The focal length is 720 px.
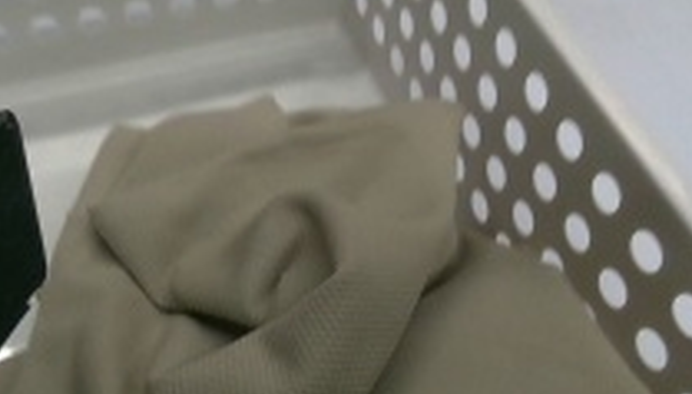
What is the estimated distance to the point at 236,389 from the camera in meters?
0.119

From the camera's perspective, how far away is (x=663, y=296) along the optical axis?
145mm

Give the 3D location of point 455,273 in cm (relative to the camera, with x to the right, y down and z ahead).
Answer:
(2.4, 1.7, 15.9)

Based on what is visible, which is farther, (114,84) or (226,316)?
(114,84)

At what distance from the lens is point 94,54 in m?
0.250

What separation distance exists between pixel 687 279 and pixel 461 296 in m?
0.044

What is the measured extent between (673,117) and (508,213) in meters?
0.112

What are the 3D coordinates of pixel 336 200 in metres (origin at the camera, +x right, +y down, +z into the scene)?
(-0.002, 0.001, 0.142)

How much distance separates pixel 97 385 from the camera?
0.420 ft

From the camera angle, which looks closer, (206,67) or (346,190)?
(346,190)

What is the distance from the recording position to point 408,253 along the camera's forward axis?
0.453ft

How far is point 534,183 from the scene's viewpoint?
0.180m

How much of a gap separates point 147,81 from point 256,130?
0.092 m

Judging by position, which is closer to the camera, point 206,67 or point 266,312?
point 266,312

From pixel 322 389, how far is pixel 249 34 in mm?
174

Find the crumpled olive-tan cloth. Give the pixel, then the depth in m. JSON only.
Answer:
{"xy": [349, 382], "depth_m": 0.124}

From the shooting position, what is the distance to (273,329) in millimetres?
123

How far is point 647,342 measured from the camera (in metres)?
0.153
